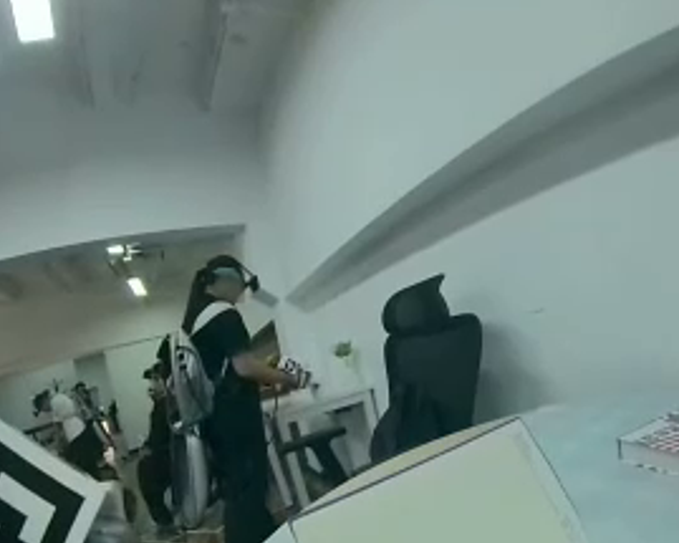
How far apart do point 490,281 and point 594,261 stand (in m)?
0.422

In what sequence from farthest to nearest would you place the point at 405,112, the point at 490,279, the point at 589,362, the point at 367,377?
1. the point at 367,377
2. the point at 405,112
3. the point at 490,279
4. the point at 589,362

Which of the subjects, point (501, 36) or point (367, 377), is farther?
point (367, 377)

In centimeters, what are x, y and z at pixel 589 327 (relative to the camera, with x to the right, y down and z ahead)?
(66.0, 12.3, 87.4)

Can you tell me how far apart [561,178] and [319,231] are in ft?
4.941

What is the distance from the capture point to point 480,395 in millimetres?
1331

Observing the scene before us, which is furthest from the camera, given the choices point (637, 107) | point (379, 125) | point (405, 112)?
point (379, 125)

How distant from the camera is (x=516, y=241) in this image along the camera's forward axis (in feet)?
3.709

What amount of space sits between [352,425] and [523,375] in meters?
1.541

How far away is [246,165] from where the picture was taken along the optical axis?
11.427 ft

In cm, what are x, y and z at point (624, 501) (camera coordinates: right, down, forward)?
(30.0, 24.7, 28.2)

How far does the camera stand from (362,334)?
2.294 metres

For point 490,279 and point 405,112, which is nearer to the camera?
point 490,279

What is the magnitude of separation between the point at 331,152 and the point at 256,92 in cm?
173.2

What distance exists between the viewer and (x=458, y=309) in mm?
1428

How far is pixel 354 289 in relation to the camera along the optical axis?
233.2cm

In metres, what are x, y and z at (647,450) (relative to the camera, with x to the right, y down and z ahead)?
(0.375, 0.213, 0.331)

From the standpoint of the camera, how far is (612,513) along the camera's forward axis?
0.269 m

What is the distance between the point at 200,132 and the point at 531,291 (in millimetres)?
3180

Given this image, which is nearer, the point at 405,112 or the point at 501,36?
the point at 501,36

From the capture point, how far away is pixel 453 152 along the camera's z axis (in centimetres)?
116.6

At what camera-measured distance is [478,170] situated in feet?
4.126

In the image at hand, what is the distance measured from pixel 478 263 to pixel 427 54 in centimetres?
73.9
